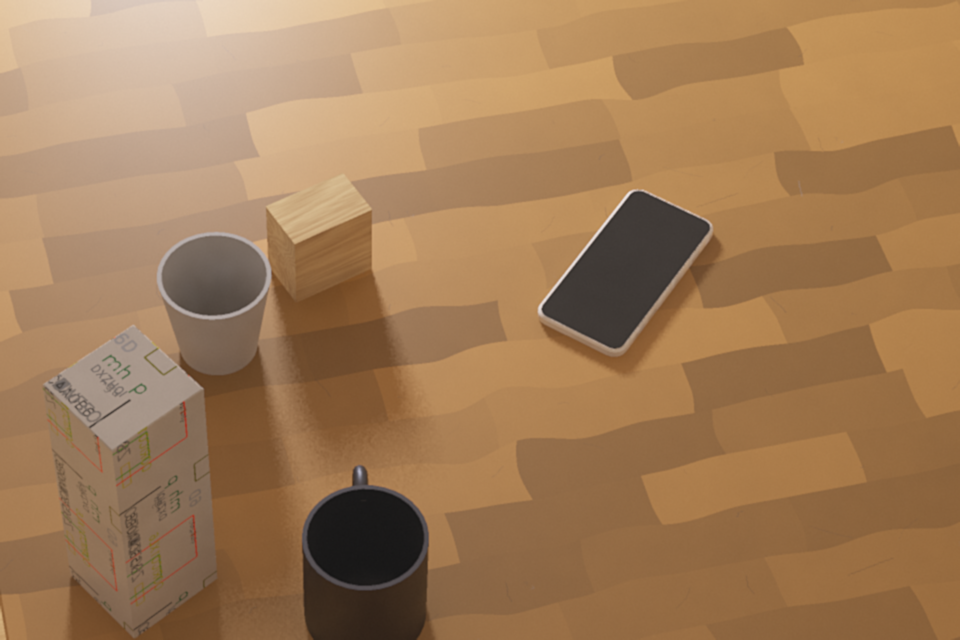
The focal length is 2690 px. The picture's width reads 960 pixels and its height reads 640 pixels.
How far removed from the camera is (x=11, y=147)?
2.047 m

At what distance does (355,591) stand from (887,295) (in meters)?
0.510

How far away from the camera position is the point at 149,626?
1.778m

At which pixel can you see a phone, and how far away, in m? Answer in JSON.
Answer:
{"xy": [625, 273], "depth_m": 1.978}

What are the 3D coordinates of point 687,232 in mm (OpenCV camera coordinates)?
(155, -65, 2006)

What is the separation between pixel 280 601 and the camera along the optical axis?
1.797 m

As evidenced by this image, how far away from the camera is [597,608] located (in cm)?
180.2

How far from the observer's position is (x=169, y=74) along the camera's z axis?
210.1 centimetres

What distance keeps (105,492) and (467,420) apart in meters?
0.328

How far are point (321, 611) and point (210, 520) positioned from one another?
9.4cm

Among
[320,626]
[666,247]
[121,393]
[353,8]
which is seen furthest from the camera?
[353,8]

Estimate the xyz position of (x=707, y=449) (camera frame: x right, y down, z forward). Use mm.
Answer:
(160, 91, 1889)

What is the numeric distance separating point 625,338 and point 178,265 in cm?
32.5

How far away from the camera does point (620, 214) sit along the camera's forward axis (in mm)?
2015

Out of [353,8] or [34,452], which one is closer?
[34,452]

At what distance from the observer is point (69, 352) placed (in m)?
1.924

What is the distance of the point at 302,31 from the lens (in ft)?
7.009

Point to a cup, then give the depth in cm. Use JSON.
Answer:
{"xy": [215, 290], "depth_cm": 193.0}

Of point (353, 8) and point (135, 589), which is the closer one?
point (135, 589)
